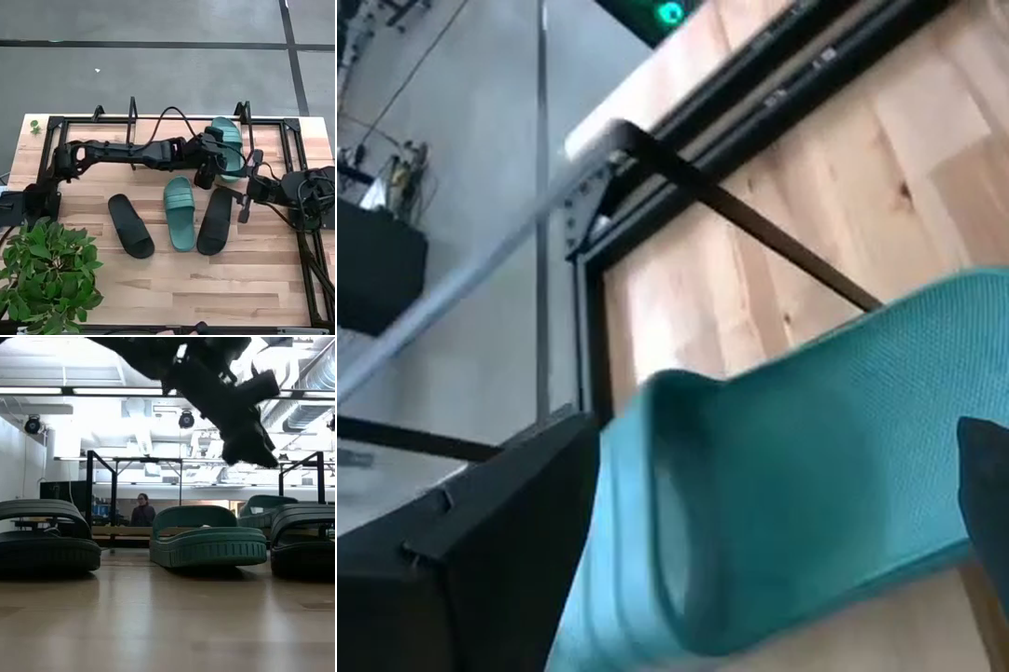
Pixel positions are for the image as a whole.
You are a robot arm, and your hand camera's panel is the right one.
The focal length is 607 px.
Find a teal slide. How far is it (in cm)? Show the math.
Pixel: (881, 449)
Edges: (777, 359), (858, 600)
Span in the image = sqrt((858 - 777)^2 + (600 - 359)^2) = 254 px
True span: about 8.5 cm
Depth = focal length * true span / span in the image = 607 * 8.5 / 254 = 20.3 cm
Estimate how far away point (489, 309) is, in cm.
253.0
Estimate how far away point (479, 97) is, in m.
3.394
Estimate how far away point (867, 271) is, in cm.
30.1
